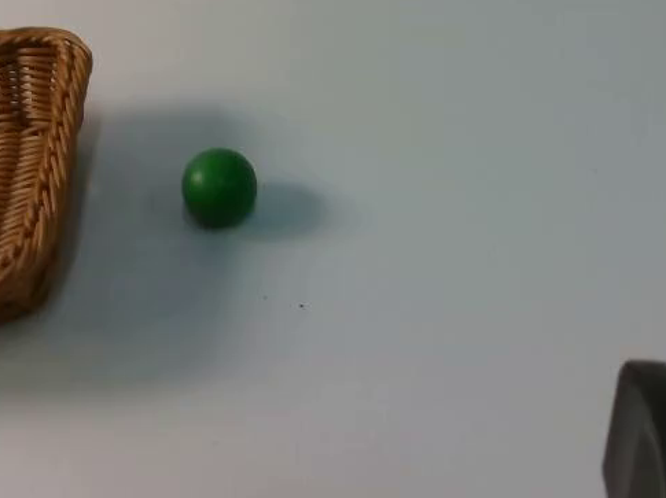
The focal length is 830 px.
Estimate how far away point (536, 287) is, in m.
0.46
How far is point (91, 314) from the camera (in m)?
0.46
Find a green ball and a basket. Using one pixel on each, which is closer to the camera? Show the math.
Green ball: pixel (220, 183), depth ≈ 47.0 cm
Basket: pixel (0, 93), depth ≈ 53.3 cm
Comparison: 47.0 < 53.3
Answer: green ball
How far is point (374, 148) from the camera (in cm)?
53.2
